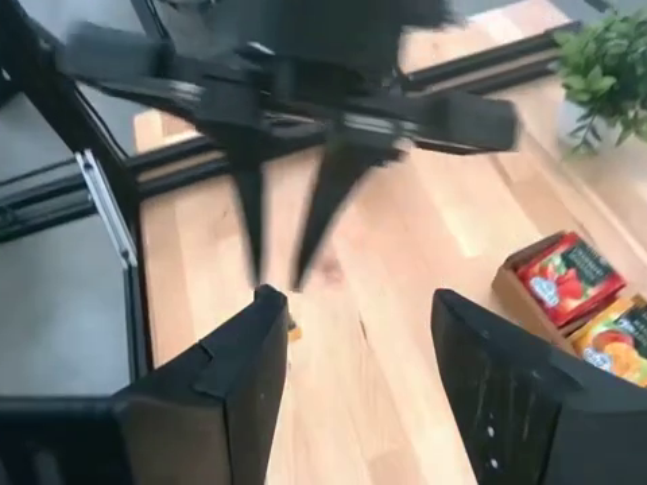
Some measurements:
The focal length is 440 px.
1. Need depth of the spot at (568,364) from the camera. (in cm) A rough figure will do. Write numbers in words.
seven centimetres
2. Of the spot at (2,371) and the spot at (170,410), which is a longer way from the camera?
the spot at (2,371)
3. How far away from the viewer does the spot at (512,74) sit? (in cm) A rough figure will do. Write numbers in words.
sixty-six centimetres
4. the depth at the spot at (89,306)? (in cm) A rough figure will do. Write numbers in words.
one hundred fifty-three centimetres
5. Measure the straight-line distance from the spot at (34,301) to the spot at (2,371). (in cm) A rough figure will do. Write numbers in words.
twenty-six centimetres
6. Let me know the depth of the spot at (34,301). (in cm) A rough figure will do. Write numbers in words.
one hundred fifty-seven centimetres
